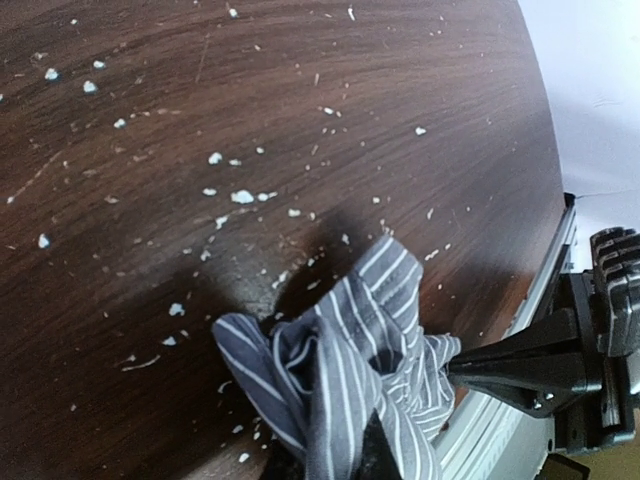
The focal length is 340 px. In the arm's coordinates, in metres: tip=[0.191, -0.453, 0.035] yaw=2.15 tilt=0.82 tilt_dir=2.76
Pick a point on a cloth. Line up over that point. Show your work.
Cloth: pixel (356, 355)
Where the gripper would land: (284, 393)
Offset right in the picture ≈ 0.003 m
Offset up in the picture ≈ 0.023 m
Picture right, in the arm's axes = (cos(yaw), sin(yaw)) = (cos(2.15), sin(2.15)) = (-0.547, 0.837)
Picture up, in the arm's axes = (-sin(yaw), cos(yaw)) = (-0.837, -0.547)
Move = offset right * picture right + offset up * picture up = 0.003 * (-0.547, 0.837) + 0.023 * (-0.837, -0.547) = (-0.021, -0.010) m
Target = tip + move = (0.191, -0.453) + (-0.021, -0.010) = (0.170, -0.463) m
Distance to move = sqrt((-0.021)^2 + (-0.010)^2) = 0.023 m
Lined up before moving (within 0.02 m)? 0.023 >= 0.02, so no
